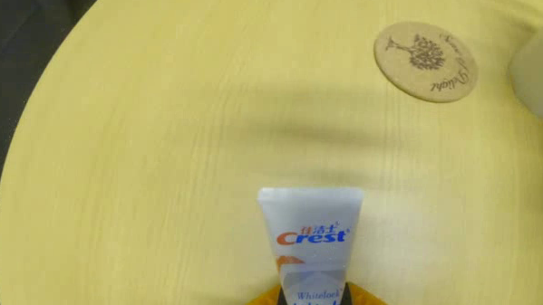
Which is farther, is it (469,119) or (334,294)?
(469,119)

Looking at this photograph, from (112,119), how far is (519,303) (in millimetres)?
356

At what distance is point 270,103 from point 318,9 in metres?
0.108

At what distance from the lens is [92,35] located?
0.253 m

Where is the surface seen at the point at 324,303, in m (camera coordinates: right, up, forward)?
(0.019, -0.067, 0.098)

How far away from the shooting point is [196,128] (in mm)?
197

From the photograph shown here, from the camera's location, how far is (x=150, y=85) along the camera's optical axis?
21.4cm

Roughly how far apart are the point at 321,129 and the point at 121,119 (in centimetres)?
15.5

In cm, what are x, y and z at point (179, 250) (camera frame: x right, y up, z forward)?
(-6.1, -7.1, 17.2)

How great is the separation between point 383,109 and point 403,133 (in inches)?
0.92

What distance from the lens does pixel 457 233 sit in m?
0.151

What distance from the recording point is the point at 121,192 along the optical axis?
7.52 inches

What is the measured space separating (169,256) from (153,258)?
0.013 metres

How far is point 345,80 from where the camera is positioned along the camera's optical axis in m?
0.194

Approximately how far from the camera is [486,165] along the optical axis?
0.533 ft

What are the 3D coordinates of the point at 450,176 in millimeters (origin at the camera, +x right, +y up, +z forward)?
(118, -17, 164)

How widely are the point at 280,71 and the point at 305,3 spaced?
8.4cm

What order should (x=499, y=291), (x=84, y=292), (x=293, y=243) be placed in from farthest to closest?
1. (x=84, y=292)
2. (x=499, y=291)
3. (x=293, y=243)

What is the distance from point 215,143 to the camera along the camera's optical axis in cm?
19.2

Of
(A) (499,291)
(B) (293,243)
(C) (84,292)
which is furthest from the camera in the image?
(C) (84,292)

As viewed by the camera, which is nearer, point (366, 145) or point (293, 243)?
point (293, 243)

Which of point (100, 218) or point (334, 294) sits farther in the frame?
point (100, 218)

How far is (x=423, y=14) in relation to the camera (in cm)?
20.6
